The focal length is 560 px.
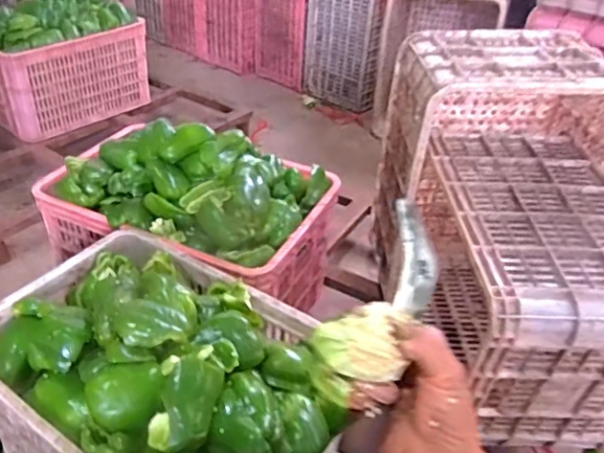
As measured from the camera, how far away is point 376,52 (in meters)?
1.89

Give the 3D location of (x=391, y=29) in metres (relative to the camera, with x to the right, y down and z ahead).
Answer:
(0.250, -0.576, 1.765)

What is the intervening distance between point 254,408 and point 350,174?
119.6cm

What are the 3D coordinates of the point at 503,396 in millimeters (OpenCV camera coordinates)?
(297, 261, 872)

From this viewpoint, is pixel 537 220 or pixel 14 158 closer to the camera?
pixel 537 220

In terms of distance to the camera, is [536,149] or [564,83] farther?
[536,149]

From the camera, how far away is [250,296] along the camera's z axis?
808mm

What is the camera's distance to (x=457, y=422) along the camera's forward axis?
0.40 meters

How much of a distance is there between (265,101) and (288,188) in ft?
3.95

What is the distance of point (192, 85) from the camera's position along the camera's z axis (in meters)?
2.25

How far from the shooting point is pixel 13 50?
64.54 inches

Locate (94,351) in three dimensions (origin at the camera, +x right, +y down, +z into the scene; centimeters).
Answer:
(-26.3, 15.7, 66.2)

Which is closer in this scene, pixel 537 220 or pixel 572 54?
pixel 537 220

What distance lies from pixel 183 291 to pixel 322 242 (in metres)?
0.45

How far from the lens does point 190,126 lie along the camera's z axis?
101.3 cm

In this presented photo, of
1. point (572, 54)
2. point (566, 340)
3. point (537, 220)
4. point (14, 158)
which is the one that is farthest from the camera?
point (14, 158)

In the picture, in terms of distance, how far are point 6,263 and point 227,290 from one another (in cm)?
92.2

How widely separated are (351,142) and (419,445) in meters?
1.59

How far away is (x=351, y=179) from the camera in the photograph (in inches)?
65.89

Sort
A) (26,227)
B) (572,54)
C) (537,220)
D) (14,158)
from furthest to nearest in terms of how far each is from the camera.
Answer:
(14,158)
(26,227)
(572,54)
(537,220)

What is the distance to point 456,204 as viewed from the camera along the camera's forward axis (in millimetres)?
932

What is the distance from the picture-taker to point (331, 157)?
1872 millimetres

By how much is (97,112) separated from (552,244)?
1.49 metres
